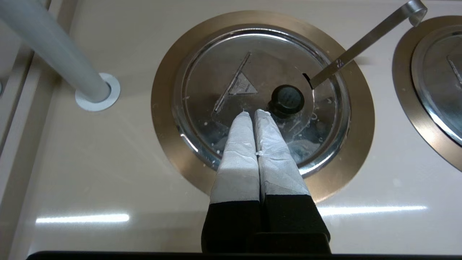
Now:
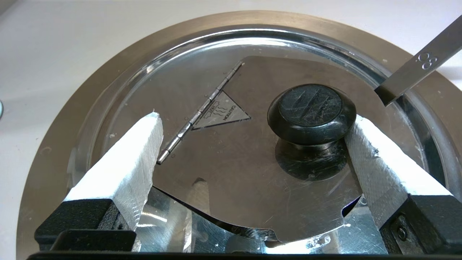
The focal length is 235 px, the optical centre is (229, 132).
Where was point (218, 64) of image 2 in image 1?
[236, 52]
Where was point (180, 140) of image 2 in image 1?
[224, 100]
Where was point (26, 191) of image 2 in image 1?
[156, 126]
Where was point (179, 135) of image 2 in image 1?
[223, 97]
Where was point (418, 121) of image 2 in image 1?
[337, 88]
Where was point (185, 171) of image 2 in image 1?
[229, 114]
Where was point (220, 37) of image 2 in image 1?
[235, 33]
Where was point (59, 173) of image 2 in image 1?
[169, 117]
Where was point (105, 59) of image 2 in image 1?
[165, 47]
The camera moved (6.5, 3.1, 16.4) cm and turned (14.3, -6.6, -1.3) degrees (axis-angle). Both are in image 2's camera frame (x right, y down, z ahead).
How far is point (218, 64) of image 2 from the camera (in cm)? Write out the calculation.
In image 1: (236, 52)
Lens distortion: small
Corrected for the turn = (236, 52) rotated by (-14.3, 6.6, 1.3) degrees = (263, 114)
Disparity in y = 114 − 64 = 50 px
Pixels from centre = 114 − 132 = -18 px
Depth = (focal length × move down − pixels from centre × move ahead) ÷ disparity = (235 × 3.1 − (-18) × 16.4) ÷ 50 = (728.5 − (-295.2)) ÷ 50 = 1023.7 ÷ 50 = 20.5 cm
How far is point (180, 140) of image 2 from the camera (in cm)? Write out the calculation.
In image 1: (224, 100)
Lens distortion: small
Corrected for the turn = (224, 100) rotated by (-14.3, 6.6, 1.3) degrees = (251, 159)
Disparity in x = 251 − 180 = 71 px
Pixels from centre = 251 − 229 = 22 px
Depth = (focal length × move right − pixels from centre × move ahead) ÷ disparity = (235 × 6.5 − 22 × 16.4) ÷ 71 = (1527.5 − 360.8) ÷ 71 = 1166.7 ÷ 71 = 16.4 cm
